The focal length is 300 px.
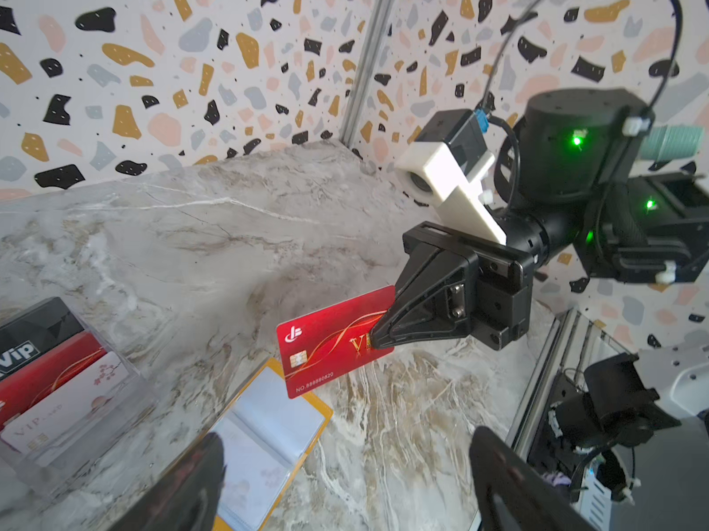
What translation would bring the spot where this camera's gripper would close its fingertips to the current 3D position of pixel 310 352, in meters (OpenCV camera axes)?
(-0.025, -0.003, 0.096)

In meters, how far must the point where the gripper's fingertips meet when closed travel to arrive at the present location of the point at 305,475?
0.280

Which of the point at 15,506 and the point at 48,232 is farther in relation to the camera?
the point at 48,232

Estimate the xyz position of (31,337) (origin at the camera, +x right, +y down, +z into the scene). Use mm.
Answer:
(-297, 62, 262)

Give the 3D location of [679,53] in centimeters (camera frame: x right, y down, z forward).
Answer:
(50.8, -30.9, 50.3)

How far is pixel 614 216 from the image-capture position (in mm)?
236

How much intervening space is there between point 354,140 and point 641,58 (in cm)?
61.3

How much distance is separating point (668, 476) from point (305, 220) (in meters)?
0.724

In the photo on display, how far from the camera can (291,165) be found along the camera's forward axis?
70.3 centimetres

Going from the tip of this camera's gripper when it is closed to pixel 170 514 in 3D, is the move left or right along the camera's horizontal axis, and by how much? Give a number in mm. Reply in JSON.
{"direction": "left", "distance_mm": 37}

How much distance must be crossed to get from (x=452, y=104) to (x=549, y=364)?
56.2cm

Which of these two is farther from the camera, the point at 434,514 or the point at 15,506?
the point at 434,514

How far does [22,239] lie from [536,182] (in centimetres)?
59.2

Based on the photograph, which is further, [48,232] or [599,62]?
[599,62]

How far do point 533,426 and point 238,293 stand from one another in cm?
48.4

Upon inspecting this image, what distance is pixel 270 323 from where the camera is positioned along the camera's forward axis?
421mm

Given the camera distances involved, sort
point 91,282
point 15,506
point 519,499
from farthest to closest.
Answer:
point 91,282
point 15,506
point 519,499

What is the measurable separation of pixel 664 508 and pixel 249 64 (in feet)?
3.177

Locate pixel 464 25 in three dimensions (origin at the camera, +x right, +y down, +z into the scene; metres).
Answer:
(0.227, -0.466, 0.655)

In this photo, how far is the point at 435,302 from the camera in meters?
0.233

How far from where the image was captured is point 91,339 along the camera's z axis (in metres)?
0.284

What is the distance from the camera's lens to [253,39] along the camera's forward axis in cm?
56.6

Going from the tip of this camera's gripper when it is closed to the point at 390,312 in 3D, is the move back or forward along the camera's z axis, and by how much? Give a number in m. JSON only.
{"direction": "forward", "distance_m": 0.120}

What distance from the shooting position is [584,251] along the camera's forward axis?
257mm

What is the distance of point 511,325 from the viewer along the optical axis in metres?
0.209

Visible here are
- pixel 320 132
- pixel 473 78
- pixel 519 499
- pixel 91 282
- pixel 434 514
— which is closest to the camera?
pixel 519 499

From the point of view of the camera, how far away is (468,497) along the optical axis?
35.8cm
